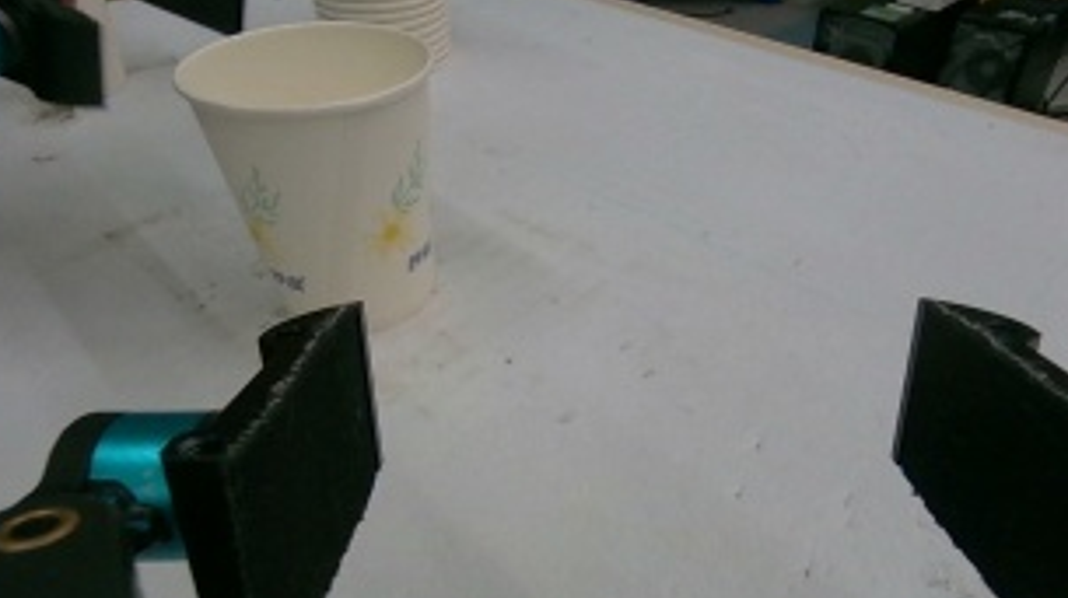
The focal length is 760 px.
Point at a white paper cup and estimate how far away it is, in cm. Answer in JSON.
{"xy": [292, 71], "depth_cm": 24.2}
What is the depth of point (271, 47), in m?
0.24
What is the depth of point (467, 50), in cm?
45.7
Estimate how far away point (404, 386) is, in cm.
23.5
